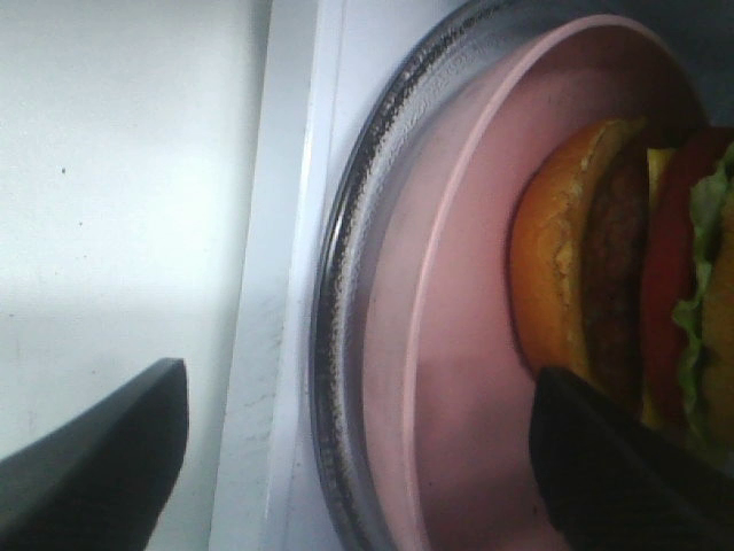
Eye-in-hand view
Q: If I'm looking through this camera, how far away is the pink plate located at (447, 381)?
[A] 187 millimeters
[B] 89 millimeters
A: [A] 187 millimeters
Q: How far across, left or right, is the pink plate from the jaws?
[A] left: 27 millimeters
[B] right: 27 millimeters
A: [B] right: 27 millimeters
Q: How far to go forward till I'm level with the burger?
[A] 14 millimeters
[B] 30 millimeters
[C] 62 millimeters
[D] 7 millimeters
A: [C] 62 millimeters
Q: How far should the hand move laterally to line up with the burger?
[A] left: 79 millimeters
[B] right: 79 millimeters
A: [B] right: 79 millimeters
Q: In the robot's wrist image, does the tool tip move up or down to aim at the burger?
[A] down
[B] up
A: [B] up
